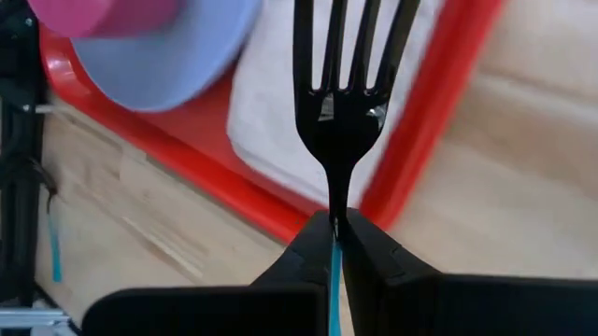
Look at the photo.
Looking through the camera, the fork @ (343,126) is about 9 centimeters away.
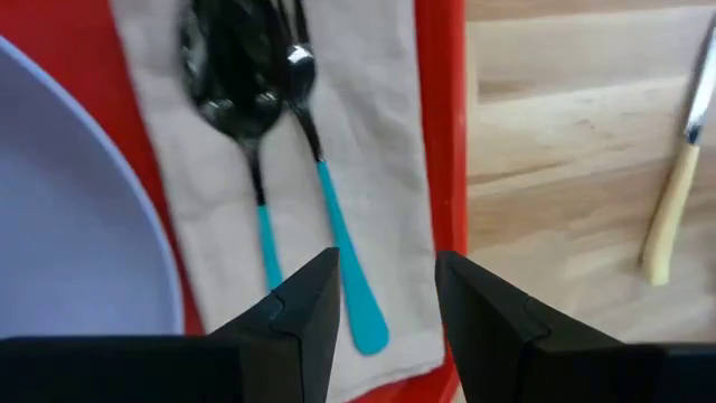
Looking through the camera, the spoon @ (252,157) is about 16 centimeters away.
